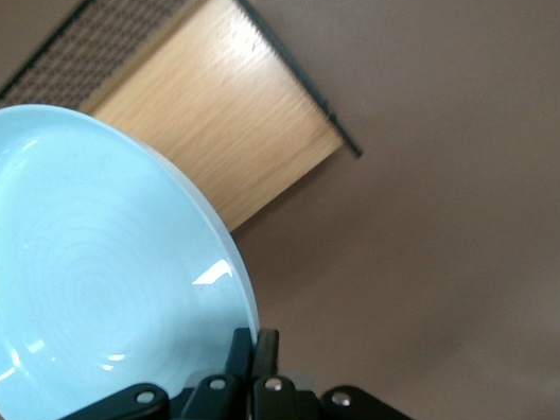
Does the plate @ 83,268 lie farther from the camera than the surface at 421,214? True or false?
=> false
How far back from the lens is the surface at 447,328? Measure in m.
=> 0.526 m
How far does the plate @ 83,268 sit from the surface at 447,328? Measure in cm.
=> 47.2 cm
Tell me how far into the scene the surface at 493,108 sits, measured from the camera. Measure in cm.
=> 44.6 cm
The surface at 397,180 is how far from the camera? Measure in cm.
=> 47.7 cm
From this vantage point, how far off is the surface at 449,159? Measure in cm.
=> 46.5 cm
